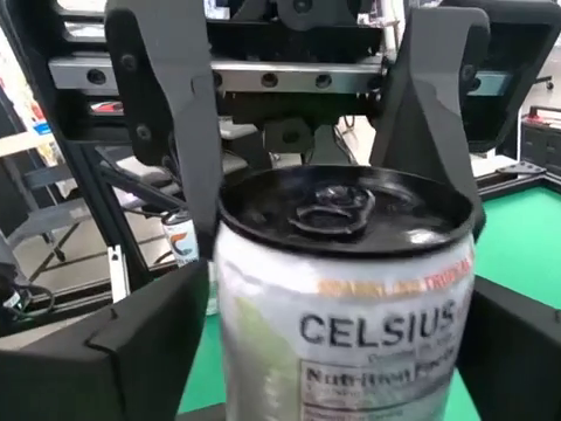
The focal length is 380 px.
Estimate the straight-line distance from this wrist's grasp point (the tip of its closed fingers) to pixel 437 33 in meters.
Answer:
0.093

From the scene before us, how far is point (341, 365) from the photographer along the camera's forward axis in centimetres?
6.8

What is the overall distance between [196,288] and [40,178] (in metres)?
3.297

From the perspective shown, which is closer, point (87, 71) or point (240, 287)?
point (240, 287)

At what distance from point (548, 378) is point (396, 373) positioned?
2.5 centimetres

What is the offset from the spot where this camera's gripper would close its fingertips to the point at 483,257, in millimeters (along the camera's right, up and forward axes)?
(285, -50, 435)

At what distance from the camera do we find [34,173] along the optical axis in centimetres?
280.8

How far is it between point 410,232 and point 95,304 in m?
0.696

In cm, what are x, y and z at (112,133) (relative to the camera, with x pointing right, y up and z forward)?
(-7.0, 3.2, 15.7)

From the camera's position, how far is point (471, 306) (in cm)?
8.4

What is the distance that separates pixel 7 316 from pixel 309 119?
27.69 inches

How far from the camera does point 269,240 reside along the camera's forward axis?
0.222 ft

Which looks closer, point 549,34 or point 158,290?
point 158,290

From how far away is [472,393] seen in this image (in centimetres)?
8.5

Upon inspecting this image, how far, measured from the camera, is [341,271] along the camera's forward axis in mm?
64

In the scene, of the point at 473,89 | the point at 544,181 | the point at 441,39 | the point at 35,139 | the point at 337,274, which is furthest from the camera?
the point at 35,139

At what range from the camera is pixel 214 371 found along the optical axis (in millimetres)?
462

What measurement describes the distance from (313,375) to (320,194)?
4.1 centimetres

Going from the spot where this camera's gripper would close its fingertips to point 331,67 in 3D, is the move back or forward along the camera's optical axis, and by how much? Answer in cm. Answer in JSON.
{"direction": "forward", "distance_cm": 4.3}

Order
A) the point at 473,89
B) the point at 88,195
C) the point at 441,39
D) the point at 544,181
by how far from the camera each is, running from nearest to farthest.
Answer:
the point at 441,39 < the point at 473,89 < the point at 88,195 < the point at 544,181

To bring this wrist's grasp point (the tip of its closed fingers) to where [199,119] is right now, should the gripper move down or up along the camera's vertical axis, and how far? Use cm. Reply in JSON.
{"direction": "up", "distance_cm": 4.6}

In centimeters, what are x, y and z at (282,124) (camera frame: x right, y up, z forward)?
(0.1, 3.7, 16.2)

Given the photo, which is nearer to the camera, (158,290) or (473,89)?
(158,290)

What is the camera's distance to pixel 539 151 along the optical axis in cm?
237.0

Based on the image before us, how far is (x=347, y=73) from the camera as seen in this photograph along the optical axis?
0.150 metres

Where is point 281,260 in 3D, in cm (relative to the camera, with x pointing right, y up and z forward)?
(0.0, -0.9, 6.7)
